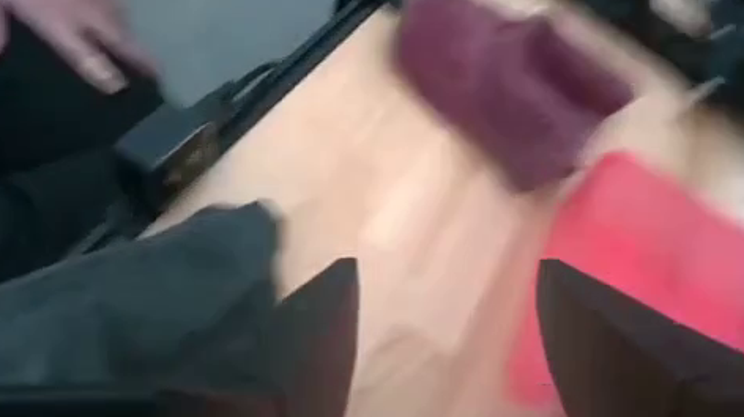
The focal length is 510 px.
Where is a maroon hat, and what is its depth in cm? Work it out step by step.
Pixel: (508, 81)
Opposite edges: (455, 125), (543, 18)
Size in pixels = sqrt((543 - 455)^2 + (125 - 18)^2) = 139 px
Real size ≈ 11.6 cm
Distance from the camera = focal length * real size / size in pixels = 510 * 11.6 / 139 = 42.6 cm
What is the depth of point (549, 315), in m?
0.096
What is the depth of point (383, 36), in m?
0.437
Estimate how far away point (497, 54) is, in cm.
39.8
